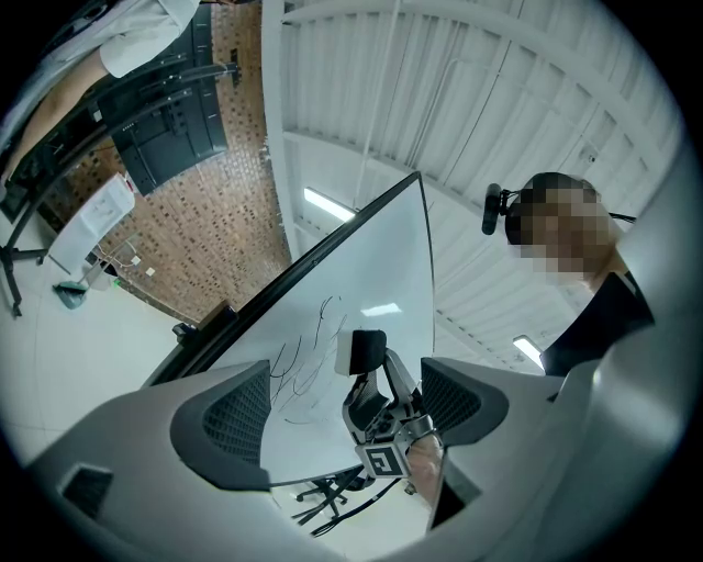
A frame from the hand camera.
Input: What's the range from the camera to the spot at pixel <296, 160>?
Output: 2.16 metres.
Input: Give me the direct distance from the spot at pixel <441, 208> to the eraser at <368, 352>.
Output: 1.82 metres.
Input: how far away is the spot at pixel <235, 318> from the camera in this shot
Output: 0.15 metres.
Input: Verify: the spot at pixel <466, 234> has smaller depth from the camera than the eraser at <368, 352>. Answer yes or no.
Output: No.
Input: does the spot at pixel <332, 224> sit further than 6 metres away from the lens
Answer yes or no.
Output: No.
Input: From the camera's point of view, is the spot at pixel <441, 208> or the spot at pixel <264, 271> farther away?
Output: The spot at pixel <264, 271>.
Input: How far does the spot at pixel <376, 192> lie from the point of view of this shot?
Output: 1.87 metres.
Input: What is the Euclidean distance between the spot at pixel <296, 160> and the spot at pixel <235, 318>?
Output: 2.78 metres.
